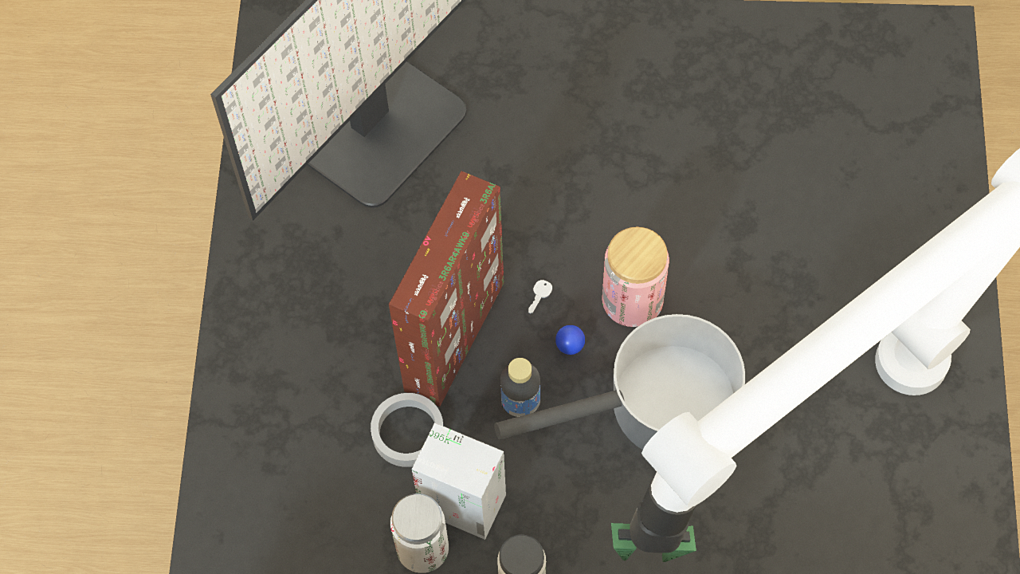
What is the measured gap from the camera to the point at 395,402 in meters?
2.426

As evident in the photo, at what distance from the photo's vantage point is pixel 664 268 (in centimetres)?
238.5

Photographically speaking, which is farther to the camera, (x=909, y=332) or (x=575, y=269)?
(x=575, y=269)

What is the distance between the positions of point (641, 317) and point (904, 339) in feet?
1.155

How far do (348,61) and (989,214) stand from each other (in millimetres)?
850

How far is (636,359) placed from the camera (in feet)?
8.097

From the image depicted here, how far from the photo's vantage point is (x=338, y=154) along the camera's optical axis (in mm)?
2606

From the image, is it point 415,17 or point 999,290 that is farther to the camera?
point 999,290

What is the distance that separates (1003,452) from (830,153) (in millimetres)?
495

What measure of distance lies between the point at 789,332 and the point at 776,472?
0.203 m

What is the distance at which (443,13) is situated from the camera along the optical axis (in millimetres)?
2567

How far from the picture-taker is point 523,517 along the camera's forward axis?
2378mm

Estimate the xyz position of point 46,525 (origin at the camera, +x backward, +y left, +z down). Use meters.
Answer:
(-3.122, 0.794, 0.409)

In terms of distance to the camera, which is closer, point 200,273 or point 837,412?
point 837,412

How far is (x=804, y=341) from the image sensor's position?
6.882 feet

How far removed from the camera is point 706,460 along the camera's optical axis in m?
2.037

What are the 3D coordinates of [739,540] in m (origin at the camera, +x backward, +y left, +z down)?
(-2.359, -0.298, 0.329)
